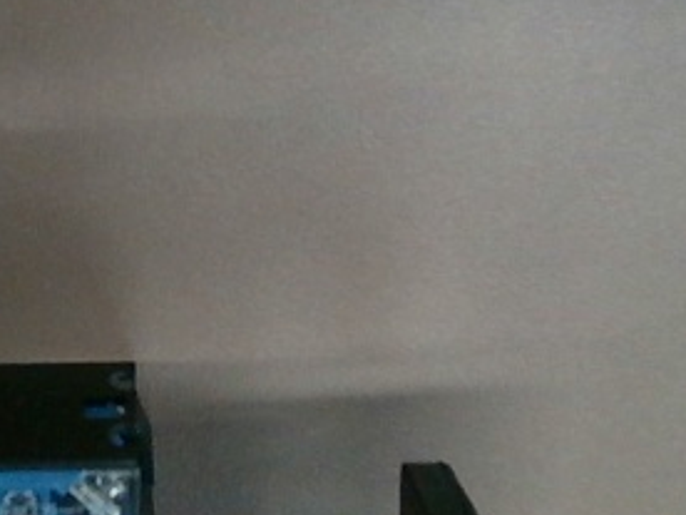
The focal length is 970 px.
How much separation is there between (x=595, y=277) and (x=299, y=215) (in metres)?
0.050

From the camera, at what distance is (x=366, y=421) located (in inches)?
6.63

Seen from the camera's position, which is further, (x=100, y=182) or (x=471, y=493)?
(x=471, y=493)

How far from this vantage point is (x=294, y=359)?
6.34 inches

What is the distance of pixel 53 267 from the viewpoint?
14.6 cm

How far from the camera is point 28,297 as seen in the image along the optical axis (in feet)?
0.484

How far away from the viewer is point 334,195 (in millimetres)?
151

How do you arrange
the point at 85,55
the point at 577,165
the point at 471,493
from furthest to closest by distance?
the point at 471,493, the point at 577,165, the point at 85,55

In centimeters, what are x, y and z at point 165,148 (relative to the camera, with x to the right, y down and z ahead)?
(-2.7, -1.6, 14.2)

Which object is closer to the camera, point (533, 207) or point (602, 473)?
point (533, 207)

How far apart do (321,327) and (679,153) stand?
62 mm

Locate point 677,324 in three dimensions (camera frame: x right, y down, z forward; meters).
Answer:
(0.054, 0.010, 0.173)

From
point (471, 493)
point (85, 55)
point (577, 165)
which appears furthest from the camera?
point (471, 493)

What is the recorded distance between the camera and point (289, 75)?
142mm

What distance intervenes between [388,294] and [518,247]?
2.2 centimetres

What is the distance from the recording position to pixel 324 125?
146mm

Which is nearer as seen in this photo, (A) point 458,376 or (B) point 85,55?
(B) point 85,55

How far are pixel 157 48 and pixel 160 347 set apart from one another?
4.9 centimetres

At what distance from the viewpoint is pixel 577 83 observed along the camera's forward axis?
0.498 feet

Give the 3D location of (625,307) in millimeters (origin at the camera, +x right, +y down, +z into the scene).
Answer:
(45, 7, 169)

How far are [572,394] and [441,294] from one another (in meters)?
0.031

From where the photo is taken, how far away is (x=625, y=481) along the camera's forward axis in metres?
0.184

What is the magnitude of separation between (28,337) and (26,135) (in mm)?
34
